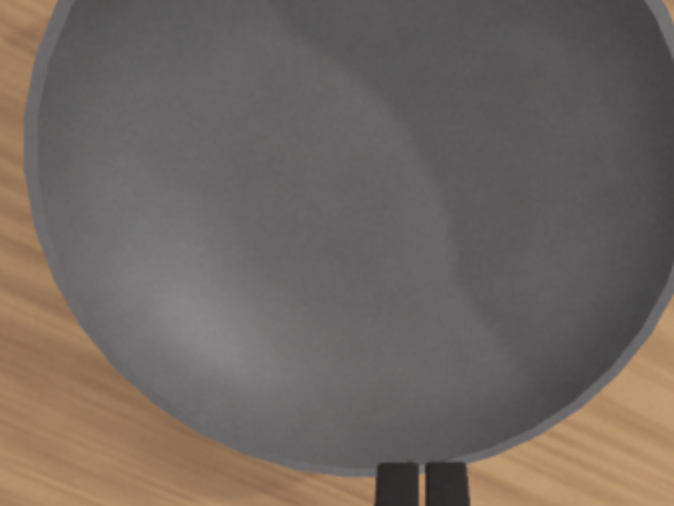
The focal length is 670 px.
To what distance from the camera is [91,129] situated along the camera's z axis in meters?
0.173

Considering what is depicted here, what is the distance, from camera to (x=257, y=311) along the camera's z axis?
0.205 m

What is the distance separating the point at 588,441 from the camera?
0.225m

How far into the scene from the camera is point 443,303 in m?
0.203

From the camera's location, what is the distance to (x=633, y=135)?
161mm

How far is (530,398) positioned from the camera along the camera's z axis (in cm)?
18.4

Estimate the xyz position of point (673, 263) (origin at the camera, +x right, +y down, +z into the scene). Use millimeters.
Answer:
(82, 3, 155)

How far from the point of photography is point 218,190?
197mm

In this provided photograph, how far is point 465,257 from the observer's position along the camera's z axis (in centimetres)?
19.9

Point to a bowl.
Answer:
[364, 151]
